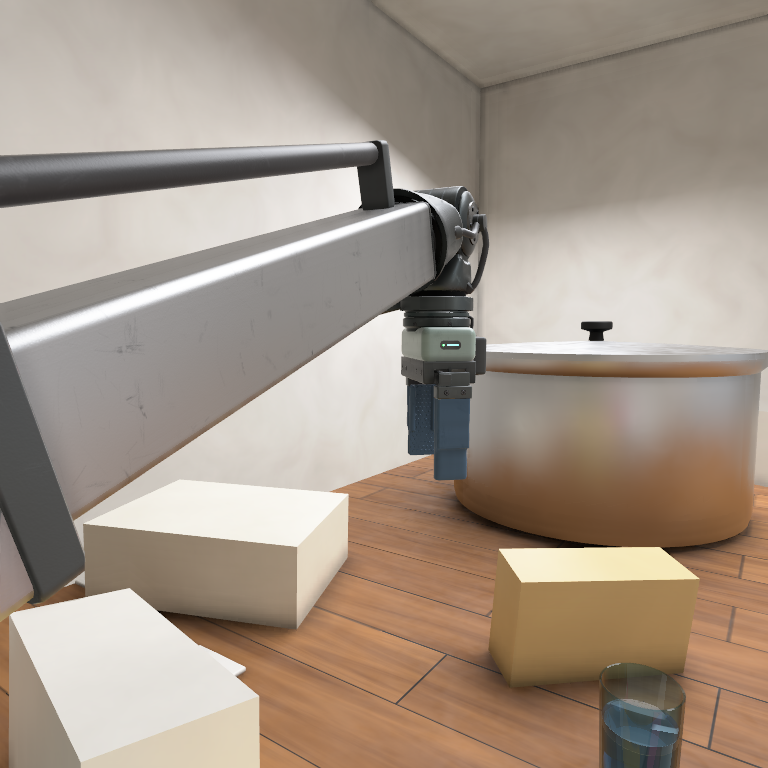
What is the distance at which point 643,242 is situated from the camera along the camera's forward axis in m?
3.75

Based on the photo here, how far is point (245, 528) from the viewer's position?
0.86 metres

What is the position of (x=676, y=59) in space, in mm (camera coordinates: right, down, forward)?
(1809, -2007, 3566)

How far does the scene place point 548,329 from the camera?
4.16m

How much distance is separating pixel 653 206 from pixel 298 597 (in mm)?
3727

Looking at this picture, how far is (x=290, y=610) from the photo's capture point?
31.72 inches

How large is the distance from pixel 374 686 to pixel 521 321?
12.539 ft

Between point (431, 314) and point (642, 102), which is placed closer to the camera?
point (431, 314)

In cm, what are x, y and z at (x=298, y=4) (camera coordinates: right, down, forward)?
(-40.2, -178.6, 271.3)

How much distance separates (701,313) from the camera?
359.8 cm

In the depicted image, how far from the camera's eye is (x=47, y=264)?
1858 millimetres

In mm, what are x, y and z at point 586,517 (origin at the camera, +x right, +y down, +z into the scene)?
(382, 252, 1087)

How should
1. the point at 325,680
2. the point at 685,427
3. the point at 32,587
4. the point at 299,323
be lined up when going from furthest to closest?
the point at 685,427 > the point at 325,680 > the point at 299,323 > the point at 32,587

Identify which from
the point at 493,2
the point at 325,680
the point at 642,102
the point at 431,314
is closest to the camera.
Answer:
the point at 431,314

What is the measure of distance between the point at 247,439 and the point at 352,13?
2.29 meters

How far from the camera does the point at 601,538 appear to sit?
3.554ft

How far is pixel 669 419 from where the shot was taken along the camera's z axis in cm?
104.7

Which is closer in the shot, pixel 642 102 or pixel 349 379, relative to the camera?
pixel 349 379

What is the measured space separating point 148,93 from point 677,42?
10.535 feet

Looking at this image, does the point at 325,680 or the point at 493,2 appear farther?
the point at 493,2

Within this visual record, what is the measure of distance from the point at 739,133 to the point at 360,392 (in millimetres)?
2715

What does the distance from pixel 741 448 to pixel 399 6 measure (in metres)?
3.12

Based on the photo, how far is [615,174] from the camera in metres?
3.82
